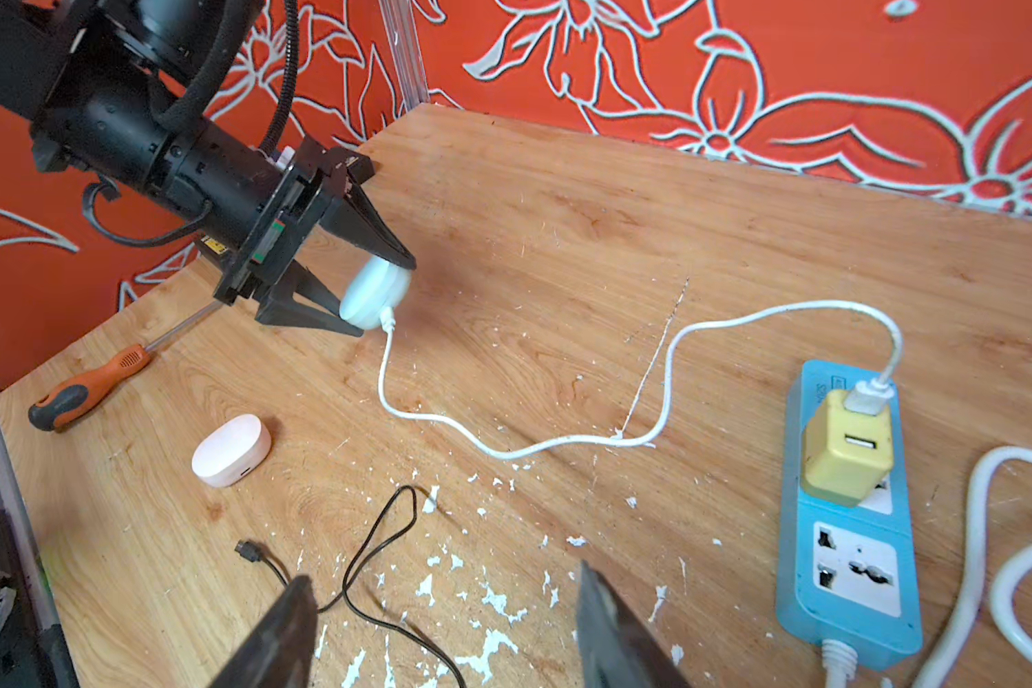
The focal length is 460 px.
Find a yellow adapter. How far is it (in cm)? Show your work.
Location: (847, 456)
Edge pixels: (827, 500), (862, 414)
Apparent span = √((862 − 827)² + (500 − 414)²) = 93 px
Actual span ≈ 4.9 cm
Distance from the camera = focal length × actual span ÷ apparent span = 460 × 4.9 ÷ 93 = 24.2 cm
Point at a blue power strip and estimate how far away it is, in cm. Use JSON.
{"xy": [853, 596], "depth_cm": 22.9}
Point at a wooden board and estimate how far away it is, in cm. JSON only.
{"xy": [588, 218], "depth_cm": 51.6}
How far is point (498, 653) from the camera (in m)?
0.268
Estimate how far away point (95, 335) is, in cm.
55.5
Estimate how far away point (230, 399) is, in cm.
44.3
